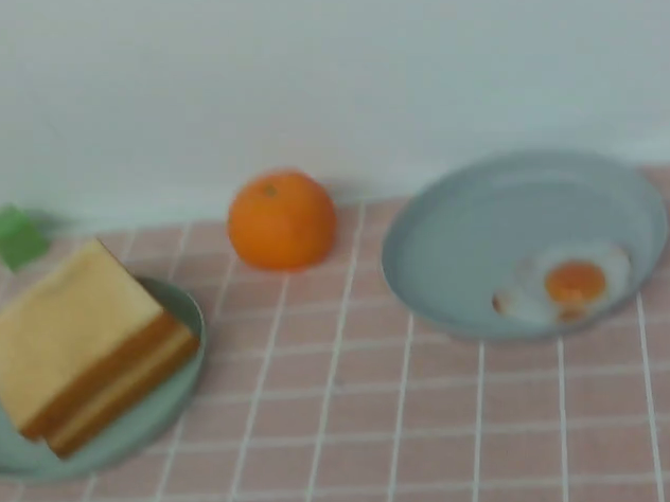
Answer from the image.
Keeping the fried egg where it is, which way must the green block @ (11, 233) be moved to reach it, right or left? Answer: Right.
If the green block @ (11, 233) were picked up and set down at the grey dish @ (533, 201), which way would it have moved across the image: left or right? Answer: Right.
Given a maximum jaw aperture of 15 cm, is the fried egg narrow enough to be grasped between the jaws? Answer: Yep.
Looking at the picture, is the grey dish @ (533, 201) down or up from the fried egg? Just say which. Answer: Up.
